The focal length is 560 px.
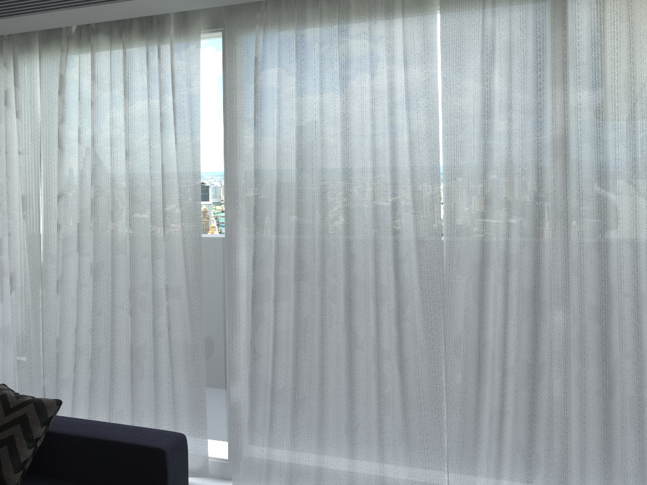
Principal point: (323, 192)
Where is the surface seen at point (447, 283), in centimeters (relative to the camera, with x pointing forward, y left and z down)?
(258, -57, 42)

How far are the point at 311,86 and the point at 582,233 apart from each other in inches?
56.8

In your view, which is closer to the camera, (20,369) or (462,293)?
(462,293)

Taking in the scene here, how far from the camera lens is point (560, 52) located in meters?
2.44

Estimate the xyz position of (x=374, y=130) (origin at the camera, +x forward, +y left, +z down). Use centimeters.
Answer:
(268, -25, -30)

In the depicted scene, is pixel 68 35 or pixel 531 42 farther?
pixel 68 35

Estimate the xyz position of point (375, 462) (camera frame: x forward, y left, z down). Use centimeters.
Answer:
(270, -25, 131)

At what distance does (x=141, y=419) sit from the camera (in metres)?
3.16

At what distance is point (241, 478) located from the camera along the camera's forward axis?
292 centimetres

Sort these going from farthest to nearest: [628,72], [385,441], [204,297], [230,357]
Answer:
1. [204,297]
2. [230,357]
3. [385,441]
4. [628,72]

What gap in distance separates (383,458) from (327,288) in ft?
2.77

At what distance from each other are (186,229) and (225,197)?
277 mm

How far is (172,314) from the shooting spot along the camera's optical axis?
10.1 ft

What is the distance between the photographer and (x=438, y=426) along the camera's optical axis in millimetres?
2603

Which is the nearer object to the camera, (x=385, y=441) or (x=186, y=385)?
(x=385, y=441)

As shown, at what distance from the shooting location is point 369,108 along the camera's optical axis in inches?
106

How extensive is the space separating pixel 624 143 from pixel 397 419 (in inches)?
64.1

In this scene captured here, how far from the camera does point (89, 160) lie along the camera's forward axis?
3319mm

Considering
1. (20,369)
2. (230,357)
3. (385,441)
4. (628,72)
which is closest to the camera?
(628,72)

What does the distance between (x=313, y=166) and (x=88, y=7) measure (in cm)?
142

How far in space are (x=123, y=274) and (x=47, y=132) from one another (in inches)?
38.8

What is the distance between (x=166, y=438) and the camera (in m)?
2.47

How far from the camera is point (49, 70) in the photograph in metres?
3.36
